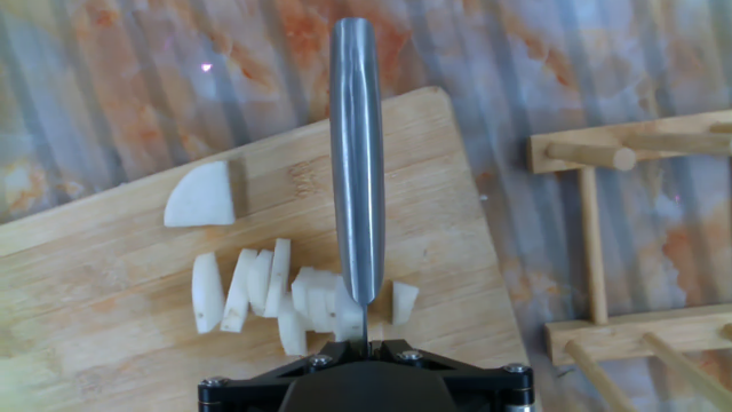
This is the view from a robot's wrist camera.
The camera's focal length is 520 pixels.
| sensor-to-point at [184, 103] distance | 31.1 centimetres |
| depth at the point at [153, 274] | 30.7 centimetres |
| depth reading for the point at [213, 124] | 31.1 centimetres |
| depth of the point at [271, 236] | 30.0 centimetres |
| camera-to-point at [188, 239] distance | 30.3 centimetres |
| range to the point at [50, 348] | 31.7 centimetres |
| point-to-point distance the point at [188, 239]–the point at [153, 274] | 3.0 centimetres |
